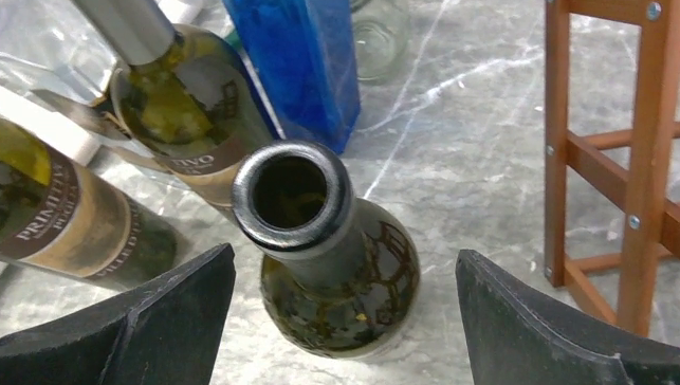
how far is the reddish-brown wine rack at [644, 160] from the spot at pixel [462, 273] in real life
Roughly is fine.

Approx. 14cm.

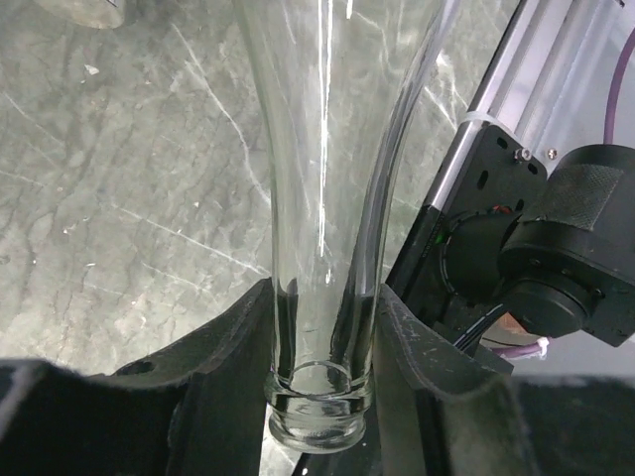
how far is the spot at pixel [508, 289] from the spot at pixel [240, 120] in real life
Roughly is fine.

Approx. 18cm.

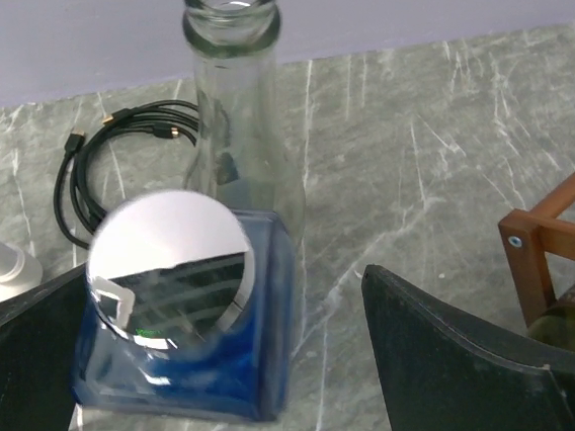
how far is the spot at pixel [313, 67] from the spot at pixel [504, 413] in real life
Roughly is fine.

Approx. 48cm.

